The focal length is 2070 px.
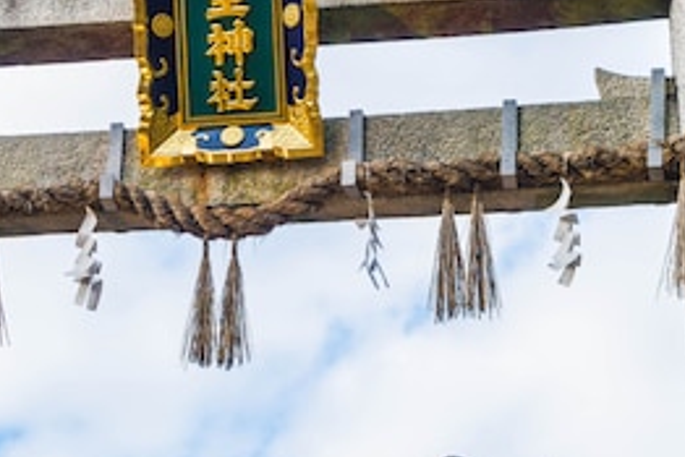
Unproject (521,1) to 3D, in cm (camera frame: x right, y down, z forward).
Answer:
(101, -129, 1178)

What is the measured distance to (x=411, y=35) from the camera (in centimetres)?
1216

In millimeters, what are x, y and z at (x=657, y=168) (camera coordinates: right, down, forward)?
(1668, -319, 11040)

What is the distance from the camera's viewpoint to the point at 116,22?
12.1 meters

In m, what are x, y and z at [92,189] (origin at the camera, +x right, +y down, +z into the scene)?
(-1.40, -0.22, 11.57)

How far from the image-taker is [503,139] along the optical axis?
11.4 metres

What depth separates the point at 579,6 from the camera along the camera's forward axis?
11807 millimetres

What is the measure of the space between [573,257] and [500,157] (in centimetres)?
70

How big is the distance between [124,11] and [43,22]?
50cm

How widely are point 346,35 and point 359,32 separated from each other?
0.27 ft

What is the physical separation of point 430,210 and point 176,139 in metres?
1.48

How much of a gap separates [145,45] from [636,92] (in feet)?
9.13

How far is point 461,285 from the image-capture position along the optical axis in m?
11.1

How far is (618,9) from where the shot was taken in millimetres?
11833

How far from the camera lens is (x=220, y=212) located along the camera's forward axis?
11.4 m

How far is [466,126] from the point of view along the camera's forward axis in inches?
453

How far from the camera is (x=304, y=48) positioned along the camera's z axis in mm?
11642

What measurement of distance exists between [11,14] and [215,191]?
5.76 ft
